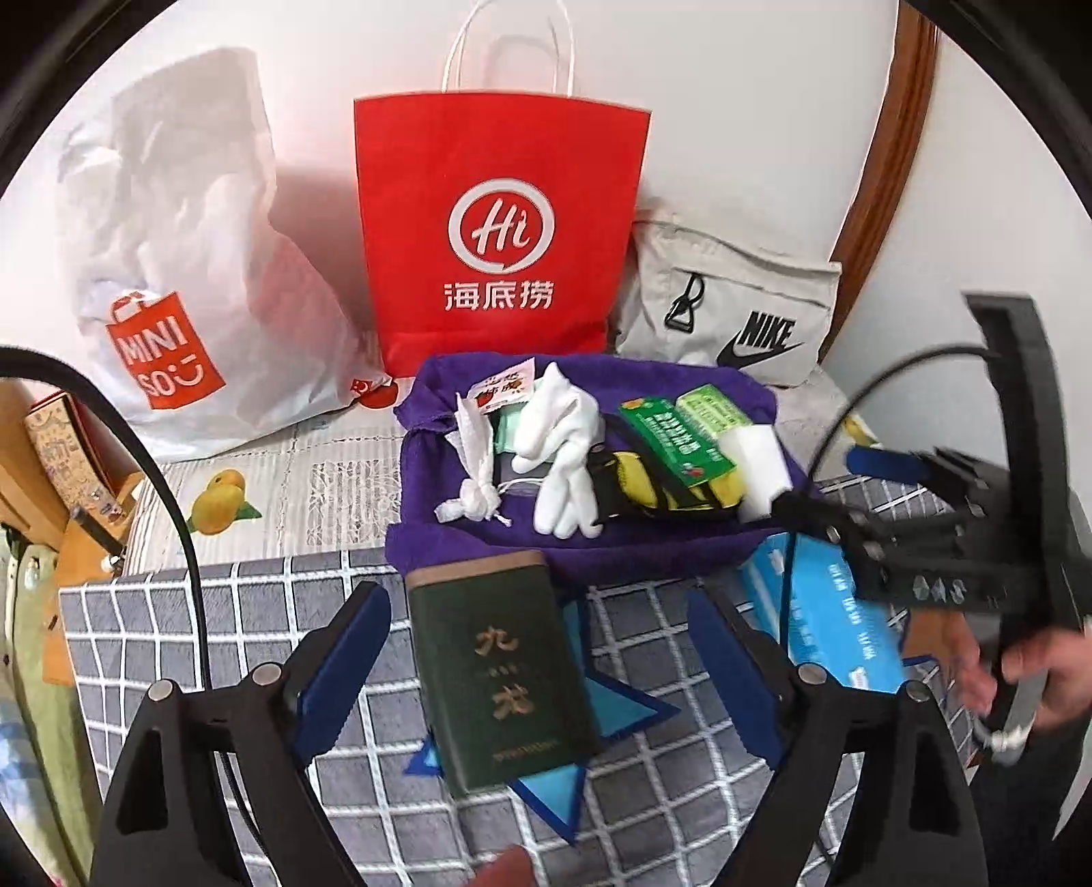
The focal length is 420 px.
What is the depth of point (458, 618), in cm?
20.1
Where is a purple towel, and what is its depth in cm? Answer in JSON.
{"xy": [639, 549], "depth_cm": 26.5}
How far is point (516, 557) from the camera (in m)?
0.227
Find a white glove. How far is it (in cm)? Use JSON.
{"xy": [559, 420], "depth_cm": 28.1}
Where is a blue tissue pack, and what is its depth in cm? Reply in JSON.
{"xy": [843, 632], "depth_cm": 21.5}
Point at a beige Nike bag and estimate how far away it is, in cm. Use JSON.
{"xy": [718, 291], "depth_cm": 37.5}
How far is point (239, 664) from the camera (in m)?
0.206
